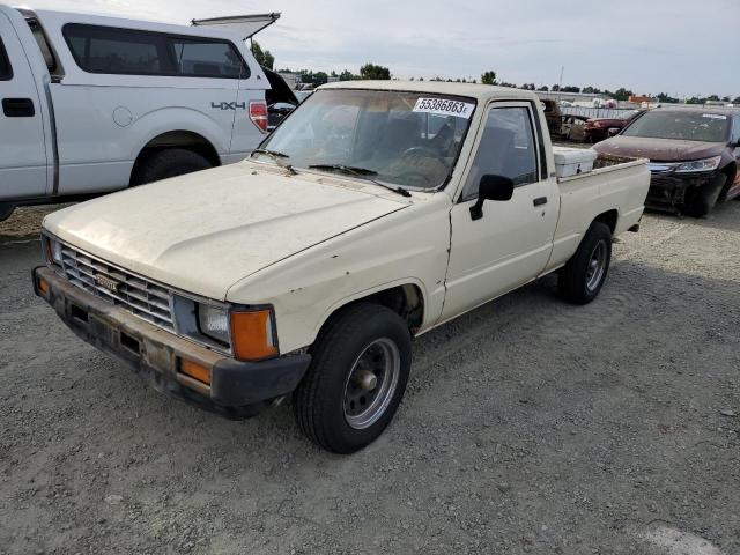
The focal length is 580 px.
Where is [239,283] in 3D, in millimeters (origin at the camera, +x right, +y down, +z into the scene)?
(-506, 25, 2256)

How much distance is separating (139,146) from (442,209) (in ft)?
13.0

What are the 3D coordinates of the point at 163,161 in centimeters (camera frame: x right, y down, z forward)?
(-215, -121, 604)

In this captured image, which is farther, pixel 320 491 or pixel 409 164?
pixel 409 164

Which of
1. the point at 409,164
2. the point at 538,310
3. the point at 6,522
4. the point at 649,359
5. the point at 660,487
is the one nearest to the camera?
the point at 6,522

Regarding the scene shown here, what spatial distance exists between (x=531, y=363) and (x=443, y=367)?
65 cm

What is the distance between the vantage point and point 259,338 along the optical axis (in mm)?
2299

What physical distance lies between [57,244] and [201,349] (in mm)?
1316

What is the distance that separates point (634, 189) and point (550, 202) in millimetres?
1740

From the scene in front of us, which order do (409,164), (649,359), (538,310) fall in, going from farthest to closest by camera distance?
(538,310)
(649,359)
(409,164)

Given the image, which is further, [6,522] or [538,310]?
[538,310]

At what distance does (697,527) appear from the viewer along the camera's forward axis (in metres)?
2.60

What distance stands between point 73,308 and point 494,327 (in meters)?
2.99

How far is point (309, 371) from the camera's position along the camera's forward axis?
2600mm

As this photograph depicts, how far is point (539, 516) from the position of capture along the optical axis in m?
2.61

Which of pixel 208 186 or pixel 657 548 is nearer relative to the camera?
pixel 657 548

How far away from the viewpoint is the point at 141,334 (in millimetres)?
2486

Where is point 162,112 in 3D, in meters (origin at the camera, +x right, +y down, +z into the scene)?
(-2.14, -1.70, 5.97)

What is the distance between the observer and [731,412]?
11.7ft

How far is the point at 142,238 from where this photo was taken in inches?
104

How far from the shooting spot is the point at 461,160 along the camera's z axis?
3289 mm

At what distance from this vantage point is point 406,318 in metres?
3.21

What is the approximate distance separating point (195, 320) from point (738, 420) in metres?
3.20
